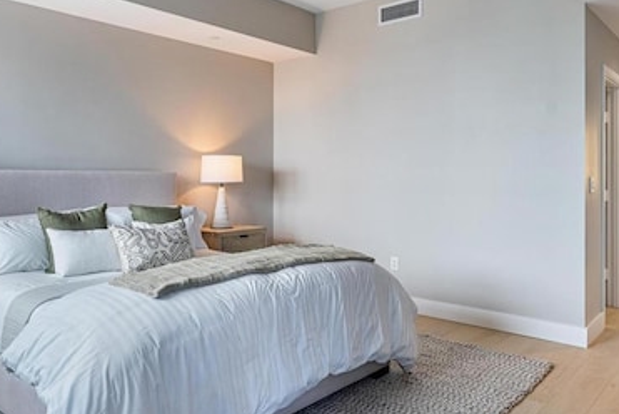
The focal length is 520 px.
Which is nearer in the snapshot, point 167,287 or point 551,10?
point 167,287

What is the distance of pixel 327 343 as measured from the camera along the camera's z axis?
2616mm

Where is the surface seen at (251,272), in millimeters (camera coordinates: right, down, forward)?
(-292, 318, 2534)

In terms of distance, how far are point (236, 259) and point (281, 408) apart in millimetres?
767

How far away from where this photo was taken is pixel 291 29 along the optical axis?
16.4 ft

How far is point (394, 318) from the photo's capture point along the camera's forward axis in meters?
3.10

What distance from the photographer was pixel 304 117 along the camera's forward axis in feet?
17.9

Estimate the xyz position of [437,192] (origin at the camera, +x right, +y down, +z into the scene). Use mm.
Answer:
(1097, -132, 4578)

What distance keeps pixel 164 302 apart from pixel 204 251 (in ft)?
5.78

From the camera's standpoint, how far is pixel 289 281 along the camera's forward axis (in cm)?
255

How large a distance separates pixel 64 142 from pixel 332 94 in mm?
2610

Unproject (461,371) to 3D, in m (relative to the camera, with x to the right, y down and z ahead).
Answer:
(0.94, 1.02, 3.40)

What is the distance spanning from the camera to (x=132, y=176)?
4209mm

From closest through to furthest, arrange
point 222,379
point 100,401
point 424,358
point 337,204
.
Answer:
point 100,401
point 222,379
point 424,358
point 337,204

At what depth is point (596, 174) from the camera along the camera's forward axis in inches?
164

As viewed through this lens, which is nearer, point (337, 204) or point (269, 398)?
point (269, 398)

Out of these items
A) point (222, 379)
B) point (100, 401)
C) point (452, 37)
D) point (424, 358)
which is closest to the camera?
point (100, 401)

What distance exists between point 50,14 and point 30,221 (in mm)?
1644

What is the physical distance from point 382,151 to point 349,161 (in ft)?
1.25

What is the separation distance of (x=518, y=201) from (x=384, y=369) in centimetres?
178

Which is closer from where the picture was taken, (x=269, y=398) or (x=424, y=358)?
(x=269, y=398)

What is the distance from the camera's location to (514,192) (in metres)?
4.17

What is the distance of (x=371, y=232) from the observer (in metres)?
5.03
